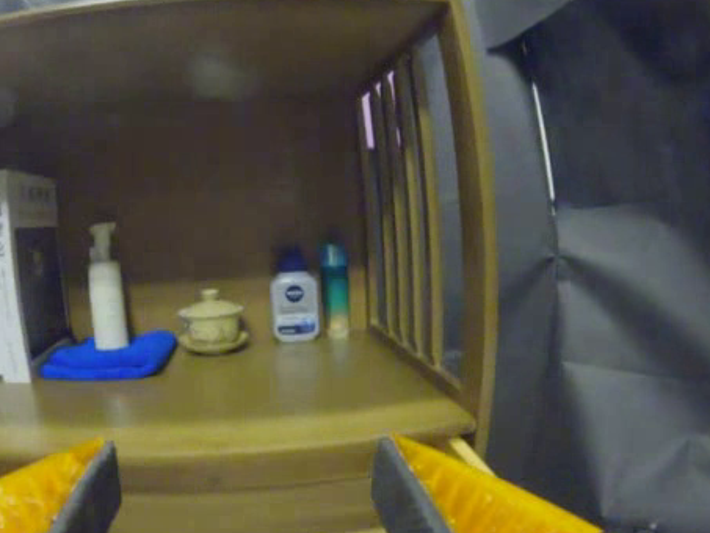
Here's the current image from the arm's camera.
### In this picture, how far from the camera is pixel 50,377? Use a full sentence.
The distance from the camera to pixel 50,377 is 484 mm.

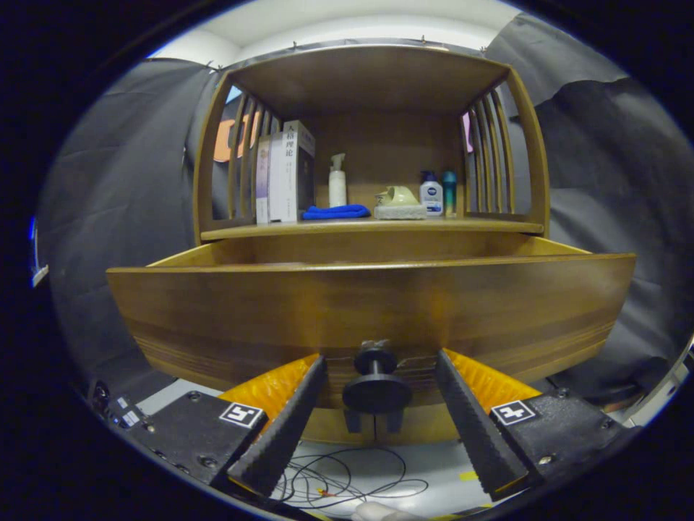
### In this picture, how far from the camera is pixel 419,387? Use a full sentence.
The distance from the camera to pixel 419,387 is 141 mm.

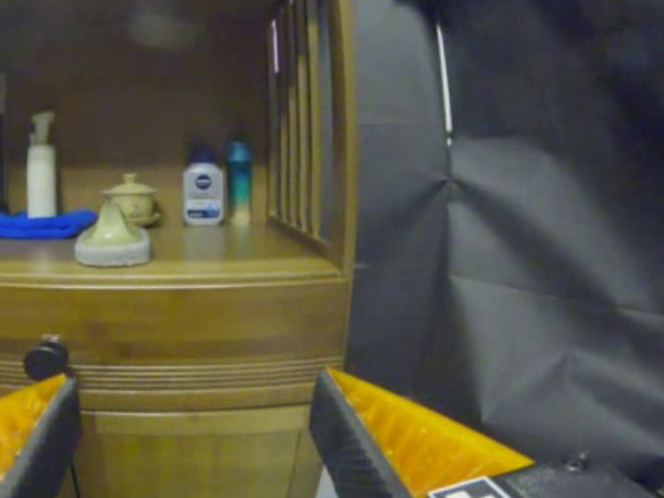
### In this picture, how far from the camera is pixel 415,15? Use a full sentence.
The distance from the camera to pixel 415,15 is 1038 mm.

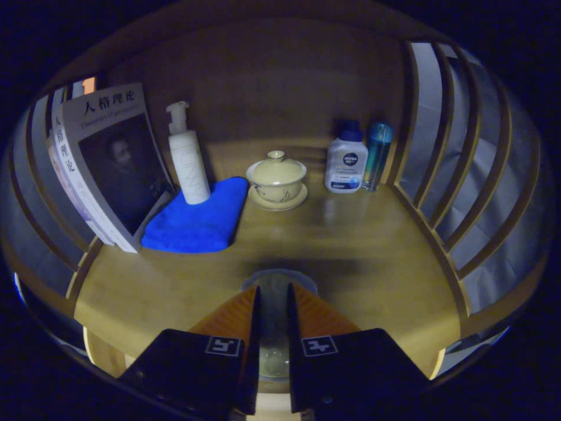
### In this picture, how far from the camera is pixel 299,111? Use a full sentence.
The distance from the camera to pixel 299,111 is 242 mm.

